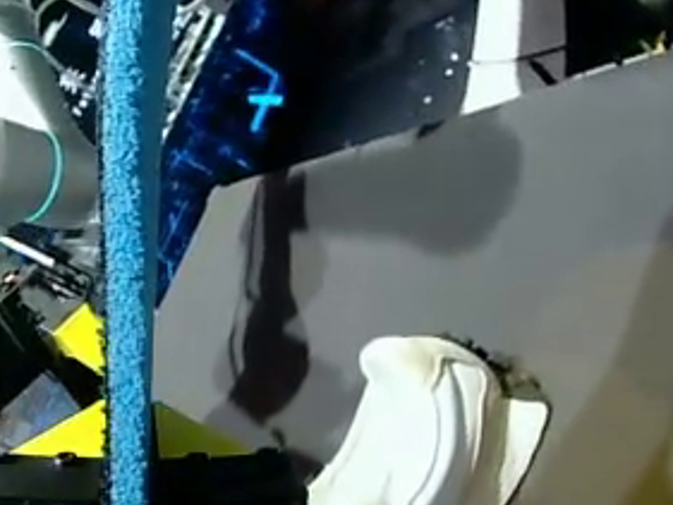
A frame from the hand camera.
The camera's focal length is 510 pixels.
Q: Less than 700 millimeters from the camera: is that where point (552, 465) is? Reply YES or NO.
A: YES
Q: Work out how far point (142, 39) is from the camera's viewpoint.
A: 55 millimeters
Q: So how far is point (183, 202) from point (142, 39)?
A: 2462 millimeters
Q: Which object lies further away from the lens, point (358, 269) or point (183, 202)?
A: point (183, 202)
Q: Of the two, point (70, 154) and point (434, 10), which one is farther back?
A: point (434, 10)
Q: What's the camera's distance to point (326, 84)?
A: 2756 millimeters
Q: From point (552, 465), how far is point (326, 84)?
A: 2705 millimeters
